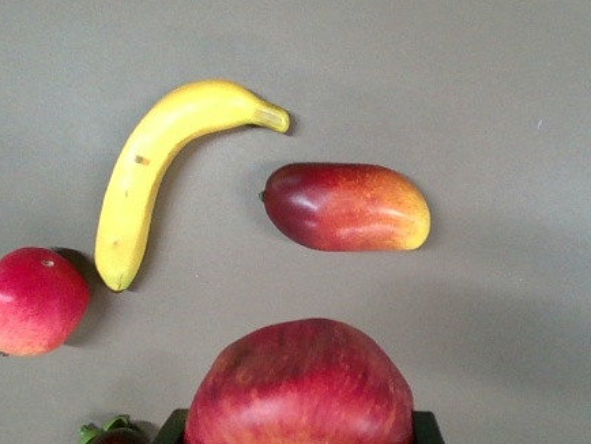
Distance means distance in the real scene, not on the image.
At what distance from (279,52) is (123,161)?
0.143 m

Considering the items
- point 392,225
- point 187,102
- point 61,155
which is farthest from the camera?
point 61,155

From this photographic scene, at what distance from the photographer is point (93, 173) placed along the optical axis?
1.433ft

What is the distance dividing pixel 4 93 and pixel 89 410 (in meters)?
0.267

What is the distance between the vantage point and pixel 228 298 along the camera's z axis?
0.432 meters

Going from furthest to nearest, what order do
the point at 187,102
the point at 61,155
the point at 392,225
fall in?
1. the point at 61,155
2. the point at 187,102
3. the point at 392,225

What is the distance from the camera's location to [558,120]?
0.396 metres

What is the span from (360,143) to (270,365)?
0.960ft

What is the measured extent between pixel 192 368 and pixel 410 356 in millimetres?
180

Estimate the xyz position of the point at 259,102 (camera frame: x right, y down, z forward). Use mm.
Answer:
(-26, -88, 399)

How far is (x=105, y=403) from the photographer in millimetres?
449

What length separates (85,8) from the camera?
1.404 ft

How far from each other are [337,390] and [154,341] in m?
0.335

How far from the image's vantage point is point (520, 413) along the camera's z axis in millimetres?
413

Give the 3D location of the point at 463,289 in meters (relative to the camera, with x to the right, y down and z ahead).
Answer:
(0.135, 0.054, 0.412)

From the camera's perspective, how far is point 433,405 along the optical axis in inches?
16.54

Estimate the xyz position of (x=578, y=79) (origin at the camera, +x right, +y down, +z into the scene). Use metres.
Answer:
(0.216, -0.109, 0.392)

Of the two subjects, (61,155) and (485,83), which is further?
(61,155)

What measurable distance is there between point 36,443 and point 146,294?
0.167 meters

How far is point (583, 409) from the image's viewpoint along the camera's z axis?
407 mm

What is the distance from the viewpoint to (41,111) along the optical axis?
0.437m

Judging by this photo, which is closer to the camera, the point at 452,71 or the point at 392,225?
the point at 392,225
